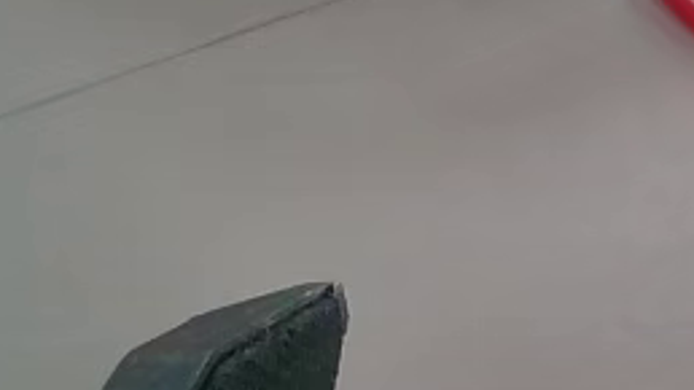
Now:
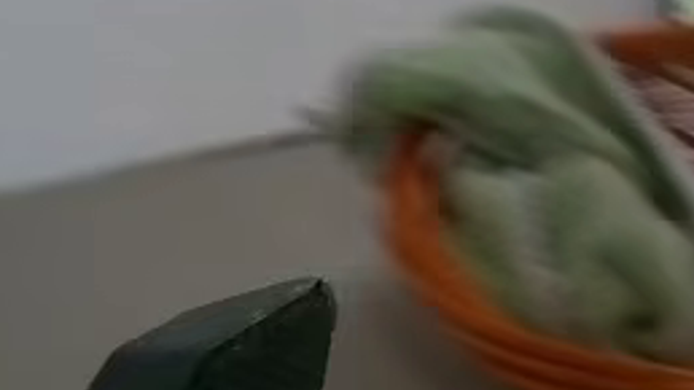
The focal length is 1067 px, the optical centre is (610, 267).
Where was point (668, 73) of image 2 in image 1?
out of view
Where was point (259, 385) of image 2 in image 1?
on the gripper
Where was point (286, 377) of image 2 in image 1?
on the gripper
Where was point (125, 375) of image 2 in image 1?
on the gripper
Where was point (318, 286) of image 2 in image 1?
on the gripper
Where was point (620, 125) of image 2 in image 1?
out of view
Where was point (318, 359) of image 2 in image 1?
on the gripper
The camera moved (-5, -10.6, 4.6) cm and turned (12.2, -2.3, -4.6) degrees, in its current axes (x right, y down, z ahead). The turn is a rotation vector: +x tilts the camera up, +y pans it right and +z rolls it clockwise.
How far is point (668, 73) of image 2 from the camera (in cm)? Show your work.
Match in image 1: out of view, so can't triangulate
Depth ~ 43.3 cm
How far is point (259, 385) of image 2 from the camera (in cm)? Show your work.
Match in image 1: it moves with the camera, so can't triangulate
Depth ~ 8.3 cm
